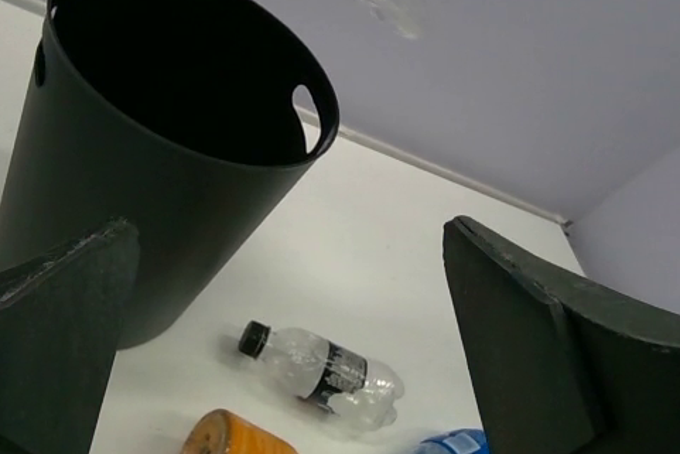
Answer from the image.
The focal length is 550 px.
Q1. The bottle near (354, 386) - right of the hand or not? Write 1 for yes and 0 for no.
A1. 1

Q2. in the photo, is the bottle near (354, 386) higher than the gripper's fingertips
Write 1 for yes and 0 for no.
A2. 0.

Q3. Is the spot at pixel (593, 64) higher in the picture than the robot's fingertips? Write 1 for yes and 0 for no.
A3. 1.

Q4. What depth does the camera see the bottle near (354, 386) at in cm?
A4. I'd estimate 48.1 cm.

